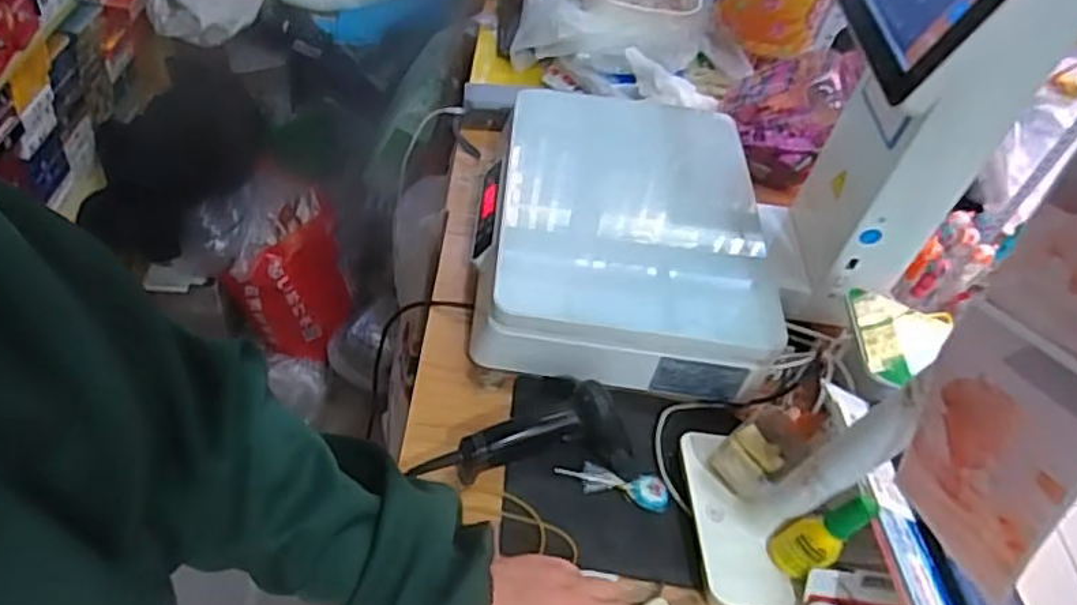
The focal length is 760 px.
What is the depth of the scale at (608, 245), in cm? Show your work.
Endpoints: (477, 268), (781, 268)
Physical span ≈ 32.5 cm
Span in the image = 781 − 477 = 304 px
Distance from the camera = focal length × physical span ÷ span in the image = 760 × 32.5 ÷ 304 = 81.2 cm
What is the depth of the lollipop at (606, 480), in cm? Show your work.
Endpoints: (553, 469), (669, 503)
Physical span ≈ 10.4 cm
Span in the image = √((669 − 553)² + (503 − 469)²) = 121 px
Distance from the camera = focal length × physical span ÷ span in the image = 760 × 10.4 ÷ 121 = 65.3 cm
